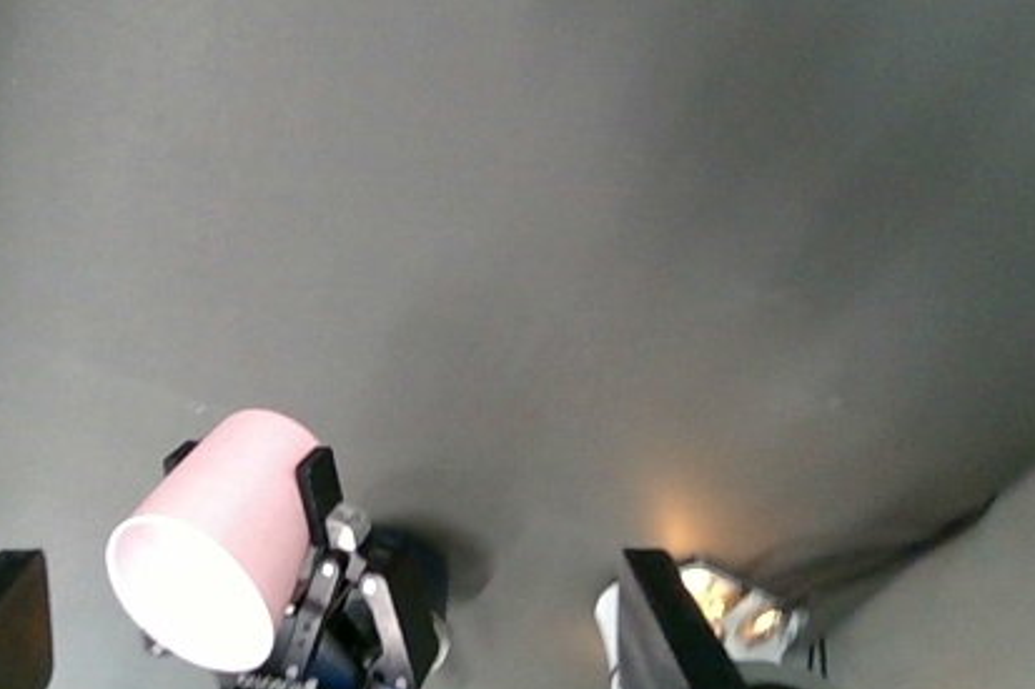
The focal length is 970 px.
| width of the pink cup located at (169, 552) | 7 centimeters |
| the pink cup located at (169, 552) end-to-end length | 11 centimeters |
| the pink cup located at (169, 552) camera depth | 41 centimeters |
